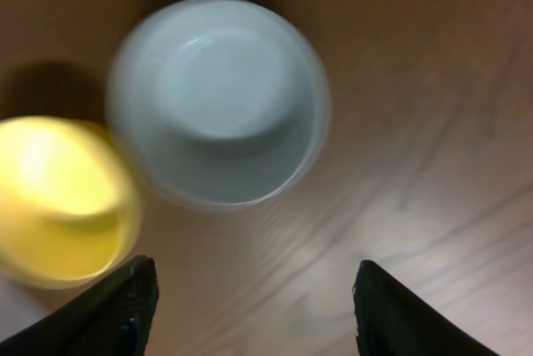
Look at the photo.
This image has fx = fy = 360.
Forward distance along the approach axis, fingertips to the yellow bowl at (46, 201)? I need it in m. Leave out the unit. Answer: 0.161
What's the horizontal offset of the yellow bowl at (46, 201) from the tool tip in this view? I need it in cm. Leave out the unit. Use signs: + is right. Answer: -15.9
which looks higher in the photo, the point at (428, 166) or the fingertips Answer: the point at (428, 166)
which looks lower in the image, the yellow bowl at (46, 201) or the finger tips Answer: the finger tips
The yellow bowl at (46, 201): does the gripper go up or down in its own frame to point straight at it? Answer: down
